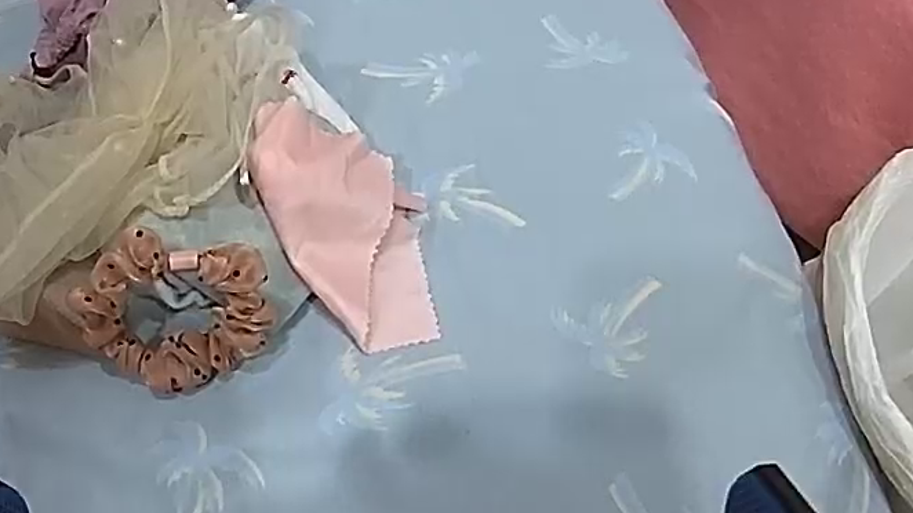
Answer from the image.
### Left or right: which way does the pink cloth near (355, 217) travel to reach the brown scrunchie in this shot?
Left.

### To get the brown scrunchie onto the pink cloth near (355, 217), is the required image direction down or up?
Up.

